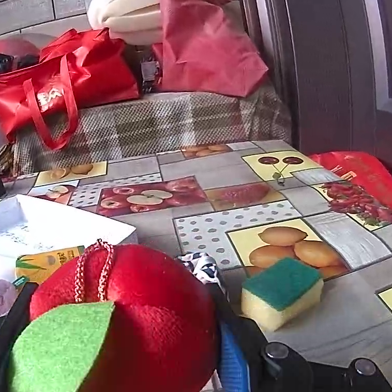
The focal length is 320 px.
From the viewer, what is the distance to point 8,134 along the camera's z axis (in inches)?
28.24

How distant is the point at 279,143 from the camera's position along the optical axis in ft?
2.228

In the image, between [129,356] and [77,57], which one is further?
[77,57]

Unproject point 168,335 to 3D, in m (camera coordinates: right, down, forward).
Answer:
(-0.006, 0.037, 0.079)

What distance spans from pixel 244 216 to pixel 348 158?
1.690 ft

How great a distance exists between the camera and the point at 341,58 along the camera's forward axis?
75.5 centimetres

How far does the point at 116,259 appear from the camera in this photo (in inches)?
3.86

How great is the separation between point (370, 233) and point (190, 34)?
0.625 meters

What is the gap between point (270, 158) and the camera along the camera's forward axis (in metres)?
0.589

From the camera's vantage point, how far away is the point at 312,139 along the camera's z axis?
32.26 inches

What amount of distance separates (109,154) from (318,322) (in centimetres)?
68.2

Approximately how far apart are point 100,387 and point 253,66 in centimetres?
75.0

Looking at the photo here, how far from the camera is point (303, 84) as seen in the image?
76.7cm

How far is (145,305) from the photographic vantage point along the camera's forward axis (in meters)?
0.084

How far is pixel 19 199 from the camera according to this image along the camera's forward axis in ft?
1.381

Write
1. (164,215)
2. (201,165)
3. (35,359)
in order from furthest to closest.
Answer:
(201,165)
(164,215)
(35,359)

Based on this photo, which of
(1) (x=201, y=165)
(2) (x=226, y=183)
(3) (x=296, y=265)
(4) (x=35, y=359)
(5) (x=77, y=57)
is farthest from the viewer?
(5) (x=77, y=57)

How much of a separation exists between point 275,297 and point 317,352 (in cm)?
5.3

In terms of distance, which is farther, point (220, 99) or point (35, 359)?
point (220, 99)

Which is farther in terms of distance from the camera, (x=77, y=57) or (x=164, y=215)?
(x=77, y=57)

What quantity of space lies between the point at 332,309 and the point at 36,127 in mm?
769

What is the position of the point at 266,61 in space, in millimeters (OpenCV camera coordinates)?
(221, -384, 858)

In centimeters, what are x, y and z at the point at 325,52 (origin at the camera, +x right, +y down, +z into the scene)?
(36.5, -37.5, 74.5)
